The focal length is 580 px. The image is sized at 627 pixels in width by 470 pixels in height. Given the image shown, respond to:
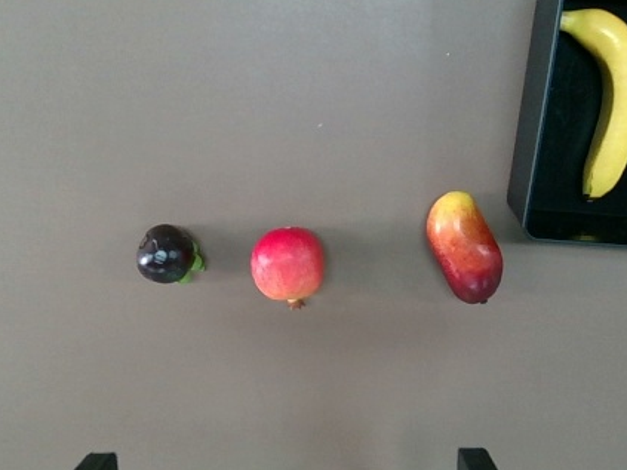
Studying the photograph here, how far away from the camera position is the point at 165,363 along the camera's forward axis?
2.257 ft

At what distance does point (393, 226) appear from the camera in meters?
0.626

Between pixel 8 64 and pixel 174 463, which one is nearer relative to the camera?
pixel 8 64

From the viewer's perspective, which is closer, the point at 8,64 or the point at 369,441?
the point at 8,64

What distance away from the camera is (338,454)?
2.307 feet

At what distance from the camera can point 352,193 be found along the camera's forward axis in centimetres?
62.0

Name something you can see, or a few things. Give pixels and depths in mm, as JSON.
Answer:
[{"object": "box", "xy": [532, 122], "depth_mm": 535}, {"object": "banana", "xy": [609, 91], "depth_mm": 548}]

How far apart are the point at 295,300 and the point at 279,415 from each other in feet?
0.580

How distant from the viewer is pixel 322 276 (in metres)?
0.605

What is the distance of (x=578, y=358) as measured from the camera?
0.650 m

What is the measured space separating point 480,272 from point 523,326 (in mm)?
118

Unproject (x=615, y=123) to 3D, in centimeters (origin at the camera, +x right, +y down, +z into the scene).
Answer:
(29.0, -10.7, 54.3)

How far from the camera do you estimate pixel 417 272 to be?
0.637m

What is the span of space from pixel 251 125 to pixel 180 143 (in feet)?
0.261

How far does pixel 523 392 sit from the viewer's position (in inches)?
26.18

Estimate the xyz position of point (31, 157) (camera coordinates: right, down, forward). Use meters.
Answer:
(-0.308, -0.084, 0.634)

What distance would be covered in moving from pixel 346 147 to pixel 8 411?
534 mm

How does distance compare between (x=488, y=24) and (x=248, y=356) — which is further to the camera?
(x=248, y=356)
